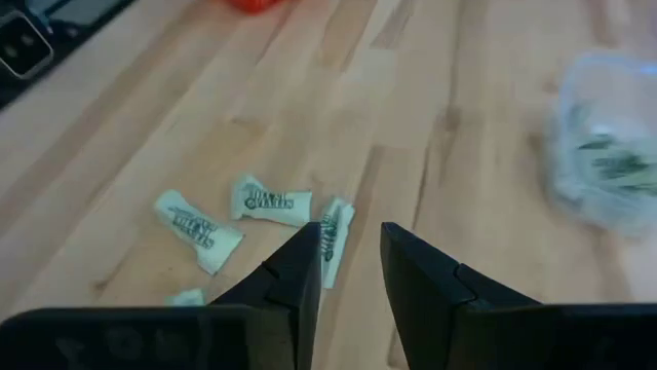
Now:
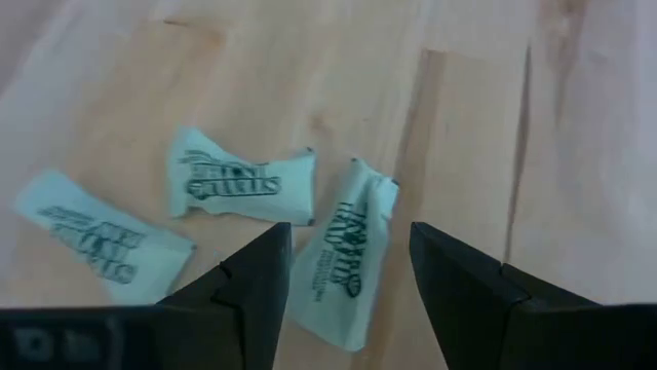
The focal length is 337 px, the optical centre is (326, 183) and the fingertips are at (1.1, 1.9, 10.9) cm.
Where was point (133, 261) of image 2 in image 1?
[213, 238]
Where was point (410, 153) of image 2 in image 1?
[362, 194]
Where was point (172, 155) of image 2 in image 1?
[236, 186]
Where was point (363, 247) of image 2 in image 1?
[334, 238]
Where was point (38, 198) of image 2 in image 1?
[167, 201]
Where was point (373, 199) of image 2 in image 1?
[341, 214]
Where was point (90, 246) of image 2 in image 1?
[192, 227]
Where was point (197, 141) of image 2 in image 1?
[250, 179]
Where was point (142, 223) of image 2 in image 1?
[216, 222]
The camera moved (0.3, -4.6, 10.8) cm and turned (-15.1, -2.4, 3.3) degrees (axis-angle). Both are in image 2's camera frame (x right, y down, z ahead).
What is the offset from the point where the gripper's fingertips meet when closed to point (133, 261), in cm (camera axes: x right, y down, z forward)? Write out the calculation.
Same point in image 1: (213, 238)
Lens distortion: small
With the camera's turn undone = (213, 238) rotated by (15.1, 2.4, -3.3) degrees = (230, 154)
Disparity in y = 154 - 261 = -107 px
Pixels from centre = 154 - 183 = -29 px
Depth = (focal length × move down - pixels from centre × move ahead) / disparity = (337 × (-4.6) - (-29) × 10.8) / (-107) = (-1550.2 - (-313.2)) / (-107) = -1237 / (-107) = 11.6 cm
Right of the camera = (x - centre x) × depth / focal length = (133 - 326) × 11.6 / 337 = -6.6 cm
Down from the camera = (y - centre y) × depth / focal length = (261 - 183) × 11.6 / 337 = 2.7 cm
From the fingertips = (right, down, depth) - fingertips = (-6.6, 2.7, 11.6) - (1.1, 1.9, 10.9) = (-7.7, 0.8, 0.7) cm
Between the fingers? no
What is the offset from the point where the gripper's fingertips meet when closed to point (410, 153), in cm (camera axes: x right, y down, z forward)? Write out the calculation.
Same point in image 1: (362, 194)
Lens distortion: small
With the camera's turn undone = (362, 194) rotated by (15.1, 2.4, -3.3) degrees = (376, 101)
Disparity in y = 101 - 153 = -52 px
Pixels from centre = 101 - 183 = -82 px
Depth = (focal length × move down - pixels from centre × move ahead) / disparity = (337 × (-4.6) - (-82) × 10.8) / (-52) = (-1550.2 - (-885.6)) / (-52) = -664.6 / (-52) = 12.8 cm
Right of the camera = (x - centre x) × depth / focal length = (410 - 326) × 12.8 / 337 = 3.2 cm
Down from the camera = (y - centre y) × depth / focal length = (153 - 183) × 12.8 / 337 = -1.1 cm
From the fingertips = (right, down, depth) - fingertips = (3.2, -1.1, 12.8) - (1.1, 1.9, 10.9) = (2.1, -3.0, 1.9) cm
Between the fingers? no
